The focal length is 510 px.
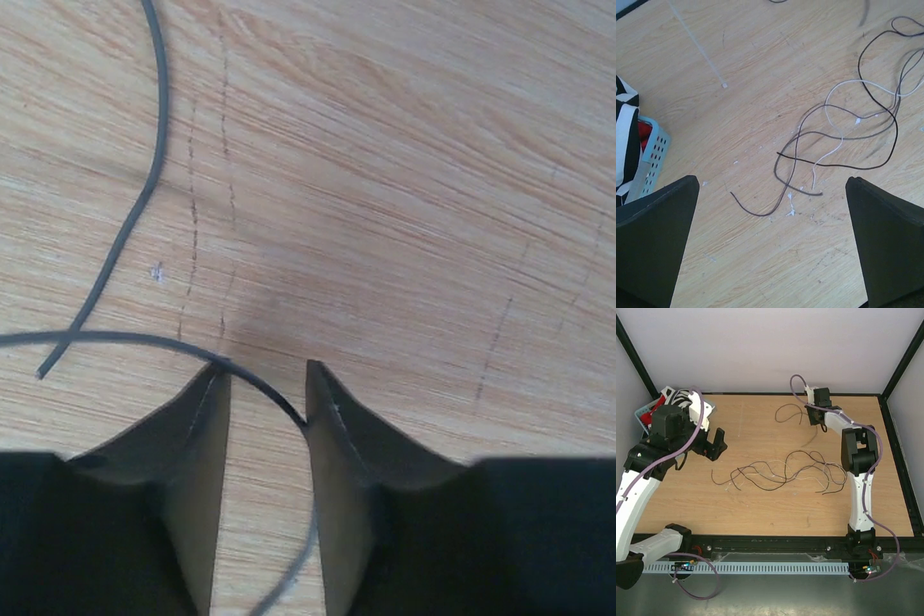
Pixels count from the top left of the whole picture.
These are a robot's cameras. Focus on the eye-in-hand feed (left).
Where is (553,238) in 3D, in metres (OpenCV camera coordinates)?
(0.081, -0.023, 0.168)

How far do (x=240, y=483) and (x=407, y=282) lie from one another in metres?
0.083

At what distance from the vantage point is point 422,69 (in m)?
0.152

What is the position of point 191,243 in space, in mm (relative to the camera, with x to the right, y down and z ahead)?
(-34, -19, 147)

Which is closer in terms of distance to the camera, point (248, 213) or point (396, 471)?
point (396, 471)

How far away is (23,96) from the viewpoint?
134mm

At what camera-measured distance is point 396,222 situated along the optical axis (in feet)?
0.516

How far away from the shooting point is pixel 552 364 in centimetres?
17.3

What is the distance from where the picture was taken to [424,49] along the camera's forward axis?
0.498 feet

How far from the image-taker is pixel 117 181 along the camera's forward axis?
14.1 centimetres

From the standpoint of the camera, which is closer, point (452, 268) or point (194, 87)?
point (194, 87)

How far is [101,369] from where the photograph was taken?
147 millimetres

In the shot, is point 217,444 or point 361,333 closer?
point 217,444

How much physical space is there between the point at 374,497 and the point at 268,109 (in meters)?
0.130

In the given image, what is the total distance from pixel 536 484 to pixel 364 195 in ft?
0.431

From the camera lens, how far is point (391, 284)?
16.0 centimetres

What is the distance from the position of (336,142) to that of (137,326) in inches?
3.22
